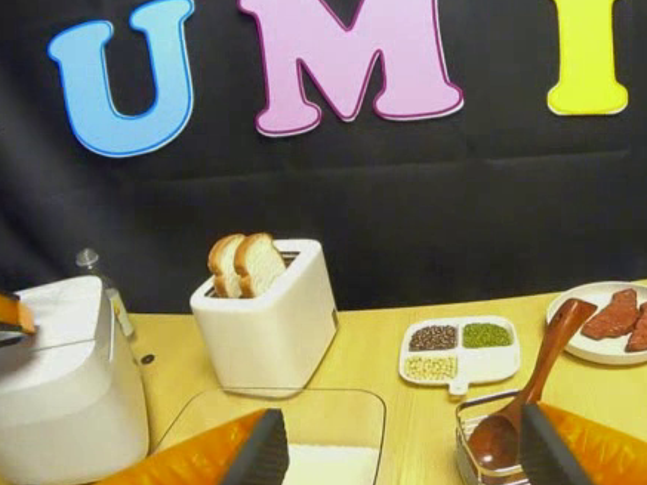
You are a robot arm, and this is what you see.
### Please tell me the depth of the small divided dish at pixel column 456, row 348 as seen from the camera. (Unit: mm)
614 mm

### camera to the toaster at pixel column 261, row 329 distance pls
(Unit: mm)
559 mm

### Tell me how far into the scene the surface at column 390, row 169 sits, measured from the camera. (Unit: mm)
808 mm

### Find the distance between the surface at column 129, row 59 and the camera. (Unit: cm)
77.5 cm

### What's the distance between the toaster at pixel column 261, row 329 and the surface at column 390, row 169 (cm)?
40.8 cm

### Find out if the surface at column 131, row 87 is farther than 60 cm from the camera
yes

